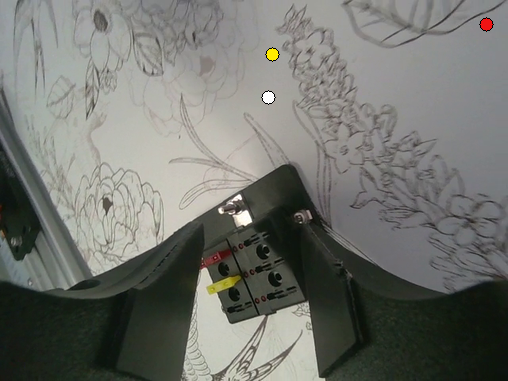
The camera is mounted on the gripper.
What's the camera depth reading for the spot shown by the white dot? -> Approx. 17.6 cm
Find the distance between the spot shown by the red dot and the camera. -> Approx. 12.1 cm
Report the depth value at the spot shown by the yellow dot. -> Approx. 17.3 cm
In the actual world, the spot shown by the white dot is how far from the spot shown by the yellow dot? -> Approx. 2.3 cm
